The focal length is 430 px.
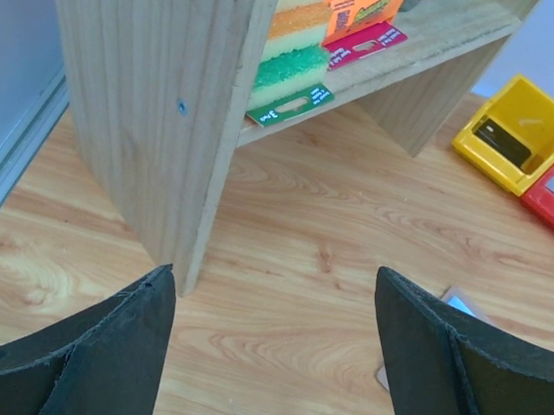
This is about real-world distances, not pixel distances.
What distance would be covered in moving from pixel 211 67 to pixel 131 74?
0.312 ft

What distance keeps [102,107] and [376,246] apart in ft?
1.06

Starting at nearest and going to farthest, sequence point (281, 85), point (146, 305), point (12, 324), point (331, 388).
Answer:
point (146, 305), point (281, 85), point (12, 324), point (331, 388)

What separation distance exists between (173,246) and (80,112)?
0.508 ft

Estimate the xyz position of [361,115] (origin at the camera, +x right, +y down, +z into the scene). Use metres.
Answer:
(0.122, -0.133, 0.631)

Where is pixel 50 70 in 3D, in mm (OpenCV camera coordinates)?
(-286, -173, 547)

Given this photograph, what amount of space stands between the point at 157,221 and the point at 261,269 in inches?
5.05

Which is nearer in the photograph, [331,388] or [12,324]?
[12,324]

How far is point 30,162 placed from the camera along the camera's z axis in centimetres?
43.9

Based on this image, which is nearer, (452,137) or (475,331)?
(475,331)

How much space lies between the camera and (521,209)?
2.000ft

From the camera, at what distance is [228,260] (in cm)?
43.6

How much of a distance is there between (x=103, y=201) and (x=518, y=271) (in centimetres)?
50.1

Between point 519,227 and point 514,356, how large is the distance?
23.14 inches

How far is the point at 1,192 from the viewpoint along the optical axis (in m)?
0.45

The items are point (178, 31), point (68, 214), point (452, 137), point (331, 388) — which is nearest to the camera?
point (178, 31)

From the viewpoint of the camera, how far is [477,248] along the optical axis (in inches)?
21.36

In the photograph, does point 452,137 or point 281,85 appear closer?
point 281,85

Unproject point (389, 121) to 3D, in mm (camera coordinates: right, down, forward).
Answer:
(160, -122, 617)

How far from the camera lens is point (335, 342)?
41.6cm

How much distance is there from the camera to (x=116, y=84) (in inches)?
12.08

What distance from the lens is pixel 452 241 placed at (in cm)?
53.7

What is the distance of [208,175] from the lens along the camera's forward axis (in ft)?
0.85
